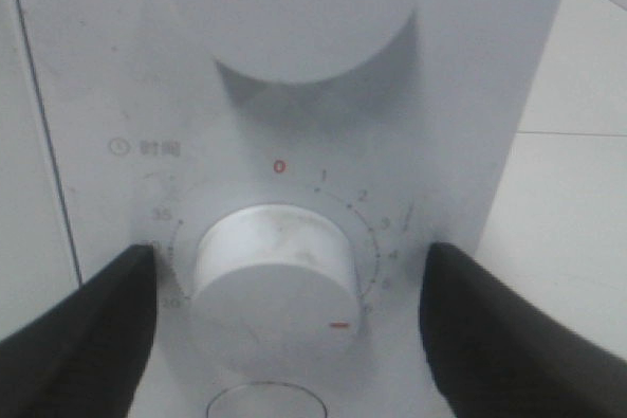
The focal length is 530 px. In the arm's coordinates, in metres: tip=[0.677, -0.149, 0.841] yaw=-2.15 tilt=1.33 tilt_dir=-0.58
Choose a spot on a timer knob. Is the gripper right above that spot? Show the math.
Timer knob: at (275, 274)
Going straight down, the gripper lands at: (290, 280)
Gap right in the picture ~ -0.003 m
Gap up in the picture ~ -0.009 m
Picture right, in the arm's axes = (cos(yaw), sin(yaw)) = (cos(-2.15), sin(-2.15)) = (-0.547, -0.837)
Picture up, in the arm's axes = (-sin(yaw), cos(yaw)) = (0.837, -0.547)
Move = gap right * picture right + gap up * picture up = -0.003 * (-0.547, -0.837) + (-0.009) * (0.837, -0.547) = (-0.006, 0.007) m
Goal = tip + move = (0.677, -0.149) + (-0.006, 0.007) = (0.671, -0.142) m
Distance to move = sqrt((-0.006)**2 + 0.007**2) = 0.009 m
Lined up (within 0.02 m)? 0.009 < 0.02, so yes
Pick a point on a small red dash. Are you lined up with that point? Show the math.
Small red dash: at (338, 325)
Going straight down, the gripper lands at: (290, 280)
Gap right in the picture ~ 0.011 m
Gap up in the picture ~ -0.011 m
Picture right, in the arm's axes = (cos(yaw), sin(yaw)) = (cos(-2.15), sin(-2.15)) = (-0.547, -0.837)
Picture up, in the arm's axes = (-sin(yaw), cos(yaw)) = (0.837, -0.547)
Move = gap right * picture right + gap up * picture up = 0.011 * (-0.547, -0.837) + (-0.011) * (0.837, -0.547) = (-0.015, -0.003) m
Goal = tip + move = (0.677, -0.149) + (-0.015, -0.003) = (0.662, -0.152) m
Distance to move = sqrt((-0.015)**2 + (-0.003)**2) = 0.015 m
Lined up (within 0.02 m)? 0.015 < 0.02, so yes
